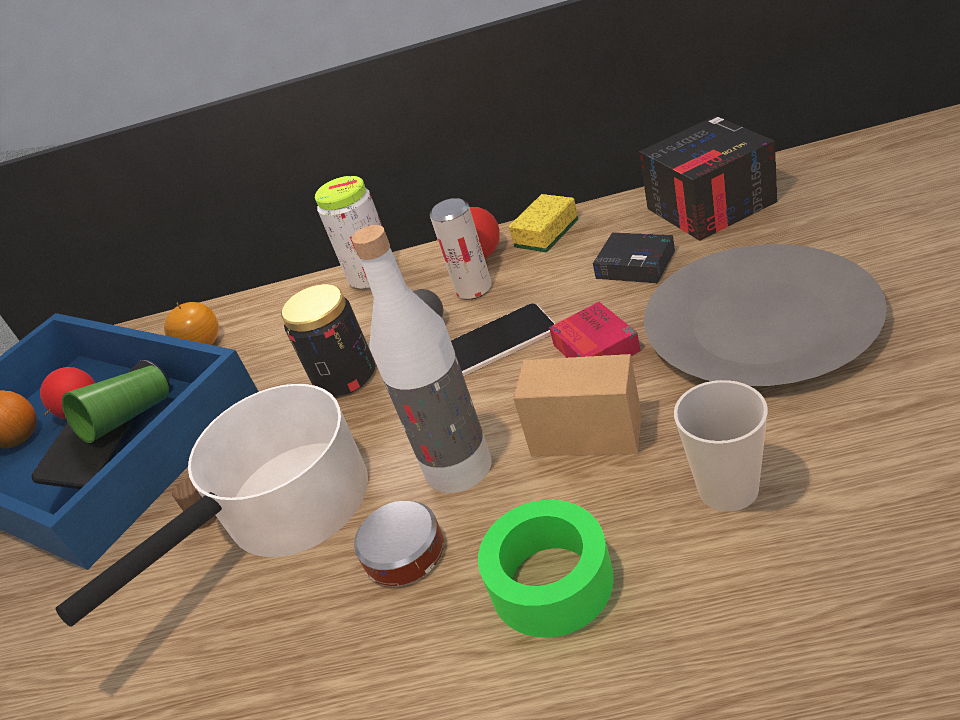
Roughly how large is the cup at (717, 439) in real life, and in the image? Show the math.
Actual size ≈ 11.9 cm
Opposite edges: (710, 506), (724, 380)
Size in the image = √((724 - 710)² + (506 - 380)²) = 127 px
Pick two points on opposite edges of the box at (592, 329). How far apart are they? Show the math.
Actual size ≈ 9.8 cm
Opposite edges: (550, 331), (632, 328)
Size in the image = √((632 - 550)² + (331 - 328)²) = 82 px
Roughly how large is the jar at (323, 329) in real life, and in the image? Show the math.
Actual size ≈ 13.9 cm
Opposite edges: (304, 290), (354, 390)
Size in the image = √((354 - 304)² + (390 - 290)²) = 112 px
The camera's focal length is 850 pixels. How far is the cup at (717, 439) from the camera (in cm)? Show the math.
Depth = focal length × actual size / size in the image = 850 × 11.9 / 127 = 79.6 cm
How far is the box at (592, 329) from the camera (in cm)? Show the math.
Depth = focal length × actual size / size in the image = 850 × 9.8 / 82 = 101.6 cm
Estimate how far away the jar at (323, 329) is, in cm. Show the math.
Depth = focal length × actual size / size in the image = 850 × 13.9 / 112 = 105.5 cm
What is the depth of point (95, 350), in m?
1.27
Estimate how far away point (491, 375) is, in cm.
103.3
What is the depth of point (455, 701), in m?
0.71
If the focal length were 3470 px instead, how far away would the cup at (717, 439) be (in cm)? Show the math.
Depth = focal length × actual size / size in the image = 3470 × 11.9 / 127 = 325.1 cm
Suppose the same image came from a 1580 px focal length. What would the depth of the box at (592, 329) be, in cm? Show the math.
Depth = focal length × actual size / size in the image = 1580 × 9.8 / 82 = 188.8 cm
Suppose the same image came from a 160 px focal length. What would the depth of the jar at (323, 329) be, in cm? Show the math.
Depth = focal length × actual size / size in the image = 160 × 13.9 / 112 = 19.9 cm
